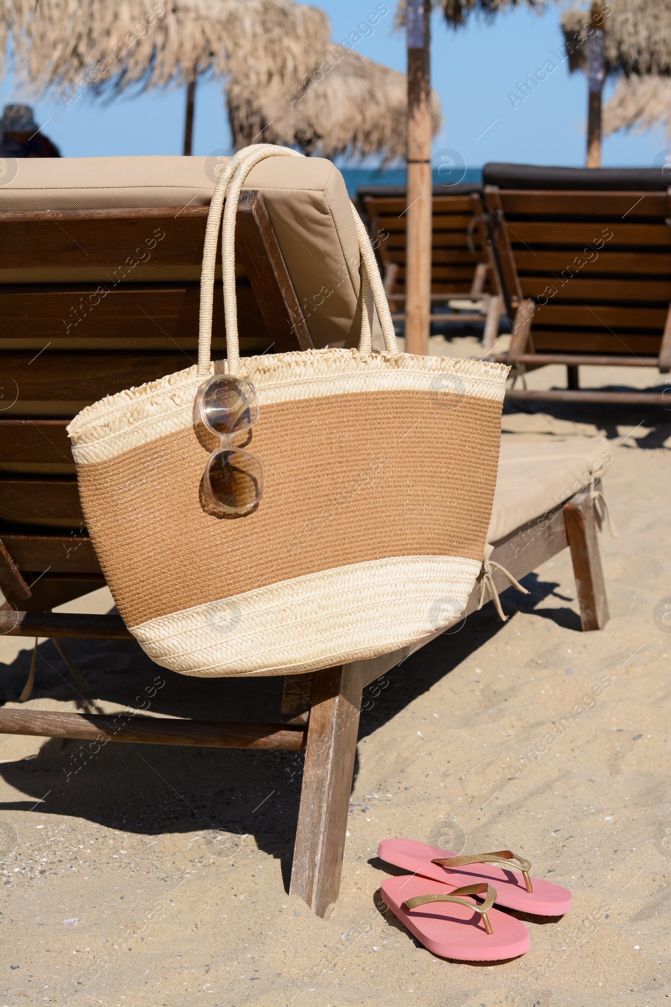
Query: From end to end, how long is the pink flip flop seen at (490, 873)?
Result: around 0.24m
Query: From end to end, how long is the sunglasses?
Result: around 0.15m
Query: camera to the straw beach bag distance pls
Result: I'd estimate 1.46m.
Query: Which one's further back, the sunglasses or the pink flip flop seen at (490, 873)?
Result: That's the pink flip flop.
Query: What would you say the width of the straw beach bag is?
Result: Looks like 0.52m.
